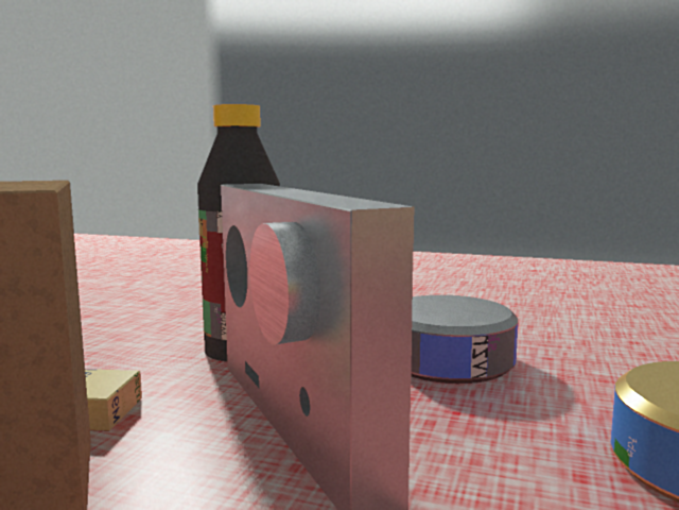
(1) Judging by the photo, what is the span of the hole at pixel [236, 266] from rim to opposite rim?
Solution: 4.7 cm
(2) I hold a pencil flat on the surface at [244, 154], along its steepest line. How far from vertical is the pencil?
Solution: 24°
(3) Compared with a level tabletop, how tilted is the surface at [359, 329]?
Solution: 90°
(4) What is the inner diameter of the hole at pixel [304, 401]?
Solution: 1.2 cm
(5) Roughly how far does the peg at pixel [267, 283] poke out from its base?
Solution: 1.3 cm
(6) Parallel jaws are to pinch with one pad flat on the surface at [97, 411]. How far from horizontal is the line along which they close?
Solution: 0°
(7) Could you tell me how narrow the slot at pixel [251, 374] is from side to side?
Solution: 0.7 cm
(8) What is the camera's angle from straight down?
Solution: 80°
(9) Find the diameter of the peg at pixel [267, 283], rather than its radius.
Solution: 4.9 cm
